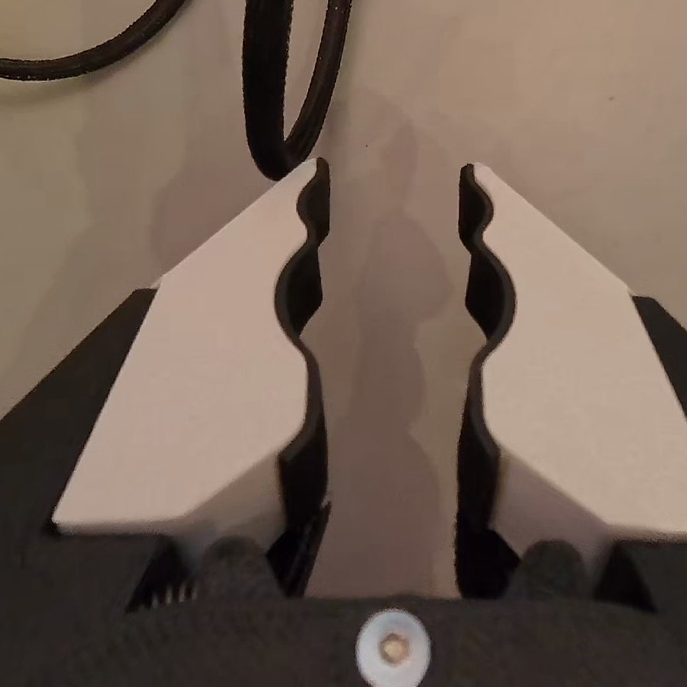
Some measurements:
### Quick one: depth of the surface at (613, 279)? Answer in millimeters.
94 mm.

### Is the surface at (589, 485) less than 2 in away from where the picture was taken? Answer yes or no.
No.

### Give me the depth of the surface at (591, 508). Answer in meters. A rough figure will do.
0.07 m.

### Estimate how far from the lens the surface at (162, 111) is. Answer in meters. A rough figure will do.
0.21 m.

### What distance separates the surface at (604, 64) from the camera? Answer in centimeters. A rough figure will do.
17 cm.

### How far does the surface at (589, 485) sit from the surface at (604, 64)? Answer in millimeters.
151 mm.

